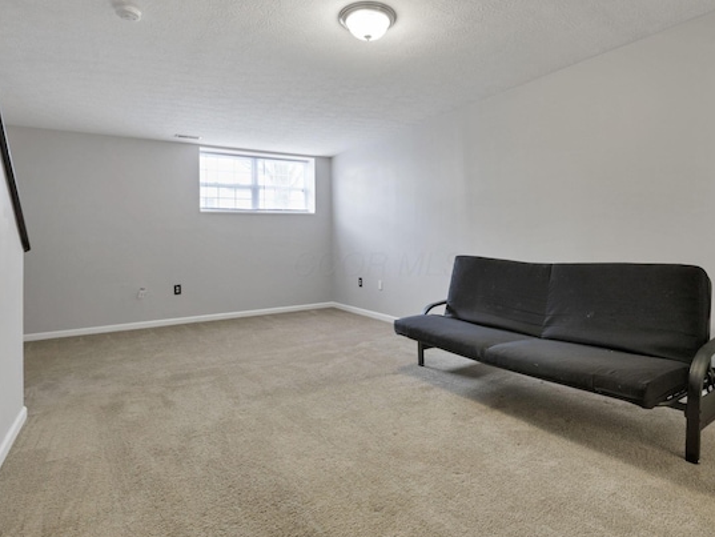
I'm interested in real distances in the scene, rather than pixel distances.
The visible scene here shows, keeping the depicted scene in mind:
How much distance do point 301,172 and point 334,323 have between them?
2385 mm

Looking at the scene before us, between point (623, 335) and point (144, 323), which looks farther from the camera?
point (144, 323)

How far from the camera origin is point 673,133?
253cm

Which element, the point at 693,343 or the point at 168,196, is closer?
the point at 693,343

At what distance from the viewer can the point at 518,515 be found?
155 cm

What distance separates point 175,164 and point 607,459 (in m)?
5.21

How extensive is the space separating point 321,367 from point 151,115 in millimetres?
2888

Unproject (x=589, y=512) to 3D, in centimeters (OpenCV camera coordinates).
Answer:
(84, 88, 155)

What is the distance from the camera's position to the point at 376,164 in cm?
531

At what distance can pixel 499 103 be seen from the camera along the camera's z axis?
11.9ft

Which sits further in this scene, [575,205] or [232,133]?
[232,133]

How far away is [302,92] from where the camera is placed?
360 centimetres

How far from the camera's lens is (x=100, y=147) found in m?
4.94

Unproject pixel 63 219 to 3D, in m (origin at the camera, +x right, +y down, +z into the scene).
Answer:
(-3.13, -0.53, 4.79)

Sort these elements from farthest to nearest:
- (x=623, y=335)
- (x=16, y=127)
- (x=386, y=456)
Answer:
(x=16, y=127) > (x=623, y=335) > (x=386, y=456)

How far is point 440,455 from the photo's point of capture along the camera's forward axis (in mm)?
2000

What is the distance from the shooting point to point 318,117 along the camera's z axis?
14.2ft

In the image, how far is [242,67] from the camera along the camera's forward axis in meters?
3.08

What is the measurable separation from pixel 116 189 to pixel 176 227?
74 cm

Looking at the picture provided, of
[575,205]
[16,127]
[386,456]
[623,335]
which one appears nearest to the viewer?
[386,456]

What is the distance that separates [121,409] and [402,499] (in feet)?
6.13

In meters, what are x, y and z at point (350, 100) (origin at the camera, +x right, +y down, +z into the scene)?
(-0.05, -1.48, 3.82)

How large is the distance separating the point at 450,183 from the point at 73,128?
3942 mm
